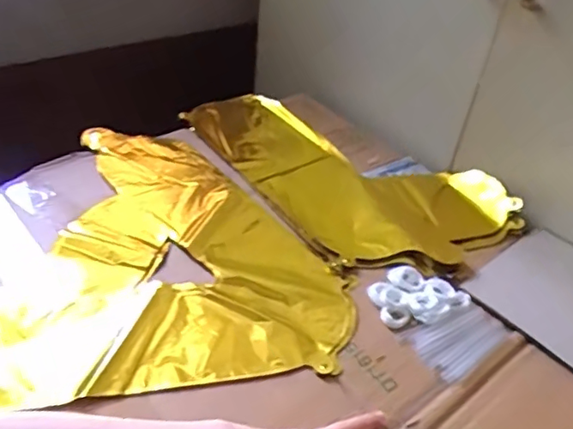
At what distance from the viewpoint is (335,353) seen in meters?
0.48

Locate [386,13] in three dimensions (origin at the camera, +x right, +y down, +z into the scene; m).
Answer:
(0.173, -0.349, 0.962)

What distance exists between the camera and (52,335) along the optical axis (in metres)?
0.49

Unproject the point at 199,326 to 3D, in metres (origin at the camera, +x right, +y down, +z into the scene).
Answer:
(-0.078, 0.100, 0.494)

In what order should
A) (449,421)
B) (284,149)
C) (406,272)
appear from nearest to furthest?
(449,421)
(406,272)
(284,149)

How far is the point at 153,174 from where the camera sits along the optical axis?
66.3 centimetres

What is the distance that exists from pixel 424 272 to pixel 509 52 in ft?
0.88

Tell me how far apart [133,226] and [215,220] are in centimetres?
8.6

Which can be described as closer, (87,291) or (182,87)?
(87,291)

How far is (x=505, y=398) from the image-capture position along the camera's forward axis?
18.37 inches

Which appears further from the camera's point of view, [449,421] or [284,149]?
[284,149]

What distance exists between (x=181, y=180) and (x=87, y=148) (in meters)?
0.13

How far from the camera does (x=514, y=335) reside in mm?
521

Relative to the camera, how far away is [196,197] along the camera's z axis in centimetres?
62.6

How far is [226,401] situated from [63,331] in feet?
0.53

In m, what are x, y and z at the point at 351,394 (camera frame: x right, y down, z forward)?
(0.053, 0.148, 0.458)

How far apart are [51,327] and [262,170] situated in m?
0.32

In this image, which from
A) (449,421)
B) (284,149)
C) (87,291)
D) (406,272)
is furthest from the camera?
(284,149)

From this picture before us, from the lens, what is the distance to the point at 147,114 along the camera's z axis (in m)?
0.74

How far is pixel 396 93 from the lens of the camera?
1.13 metres

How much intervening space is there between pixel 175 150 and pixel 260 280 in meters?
0.26

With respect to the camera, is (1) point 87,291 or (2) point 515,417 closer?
(2) point 515,417

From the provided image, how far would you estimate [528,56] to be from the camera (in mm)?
607
